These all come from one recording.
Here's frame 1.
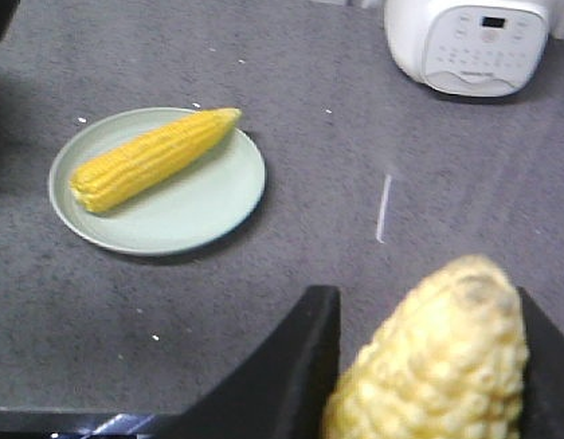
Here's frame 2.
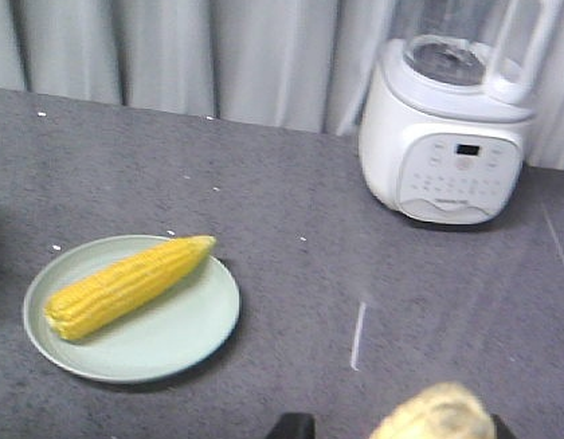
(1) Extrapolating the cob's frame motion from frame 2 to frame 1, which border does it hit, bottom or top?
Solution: Top.
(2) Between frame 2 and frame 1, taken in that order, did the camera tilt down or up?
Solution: Down.
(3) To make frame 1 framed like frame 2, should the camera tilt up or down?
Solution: Up.
